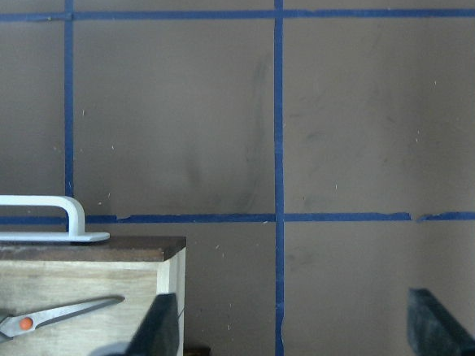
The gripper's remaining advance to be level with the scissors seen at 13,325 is 15cm.
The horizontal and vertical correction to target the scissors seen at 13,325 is 22cm to the left and 10cm down.
